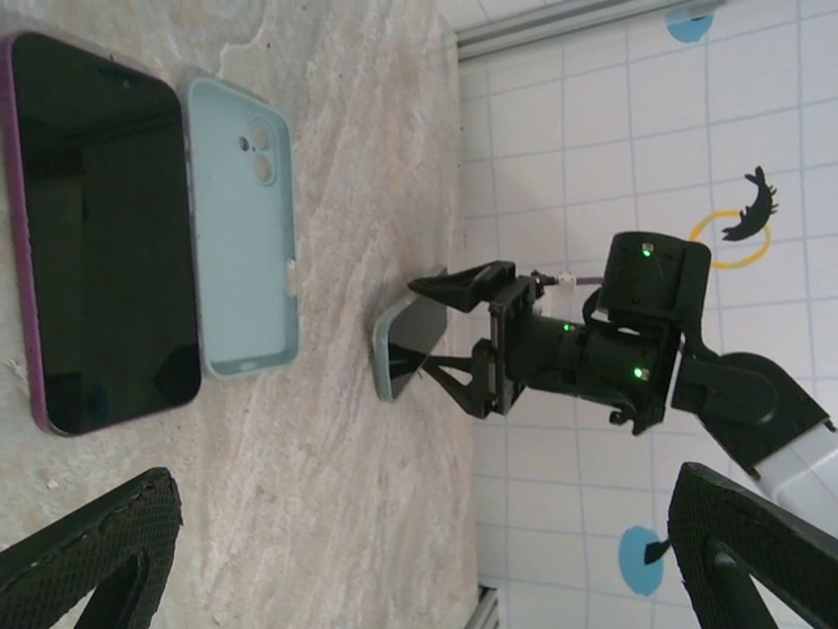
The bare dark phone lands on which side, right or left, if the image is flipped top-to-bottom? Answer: left
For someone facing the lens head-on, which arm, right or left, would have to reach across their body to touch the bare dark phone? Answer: left
